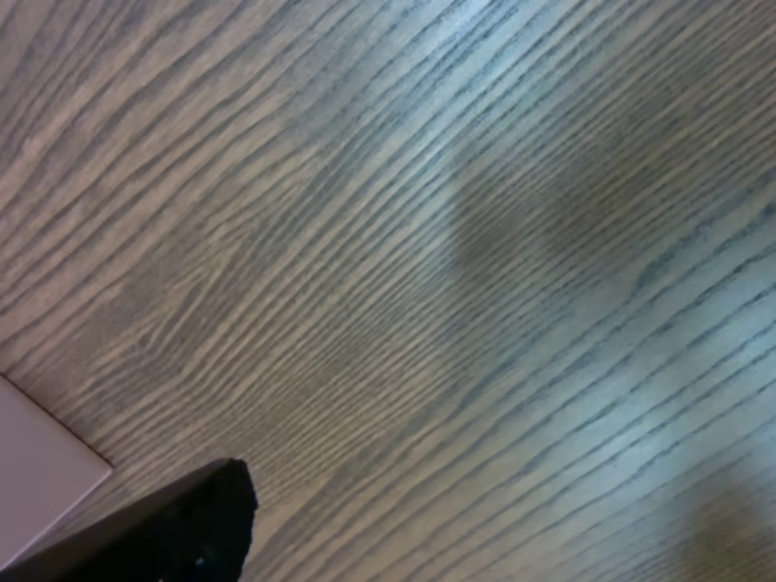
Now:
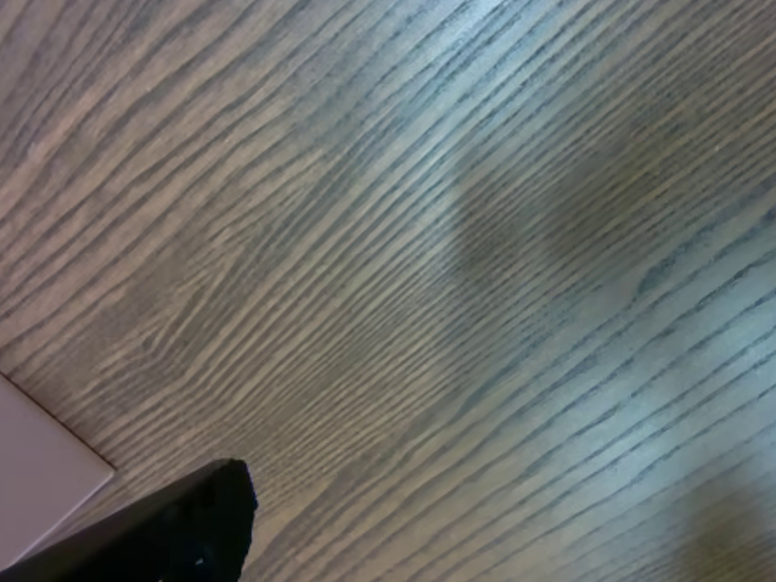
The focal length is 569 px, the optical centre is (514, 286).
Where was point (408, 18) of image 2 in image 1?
[404, 11]
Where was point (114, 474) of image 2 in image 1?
[112, 472]
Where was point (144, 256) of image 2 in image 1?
[140, 252]
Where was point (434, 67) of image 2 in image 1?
[431, 61]
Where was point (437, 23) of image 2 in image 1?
[434, 16]
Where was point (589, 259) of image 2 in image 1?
[588, 254]
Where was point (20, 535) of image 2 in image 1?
[17, 533]
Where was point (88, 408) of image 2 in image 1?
[85, 405]
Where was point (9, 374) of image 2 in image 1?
[6, 372]
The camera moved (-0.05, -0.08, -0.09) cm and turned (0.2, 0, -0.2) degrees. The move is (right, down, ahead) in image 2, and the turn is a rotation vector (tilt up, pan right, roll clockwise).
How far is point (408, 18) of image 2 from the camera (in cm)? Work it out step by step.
Match in image 1: (404, 11)
Lens distortion: small
Without the rotation = (404, 11) rotated by (-0.2, 0, 0.2) degrees = (405, 13)
Parallax in y = 13 − 18 = -5 px, too small to triangulate
Estimated depth ≈ 17.1 cm
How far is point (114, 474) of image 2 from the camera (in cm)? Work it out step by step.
Match in image 1: (112, 472)
Lens distortion: small
Without the rotation = (112, 472) rotated by (-0.2, 0, 0.2) degrees = (111, 473)
Parallax in x = 111 − 114 = -3 px, too small to triangulate
Estimated depth ≈ 24.9 cm
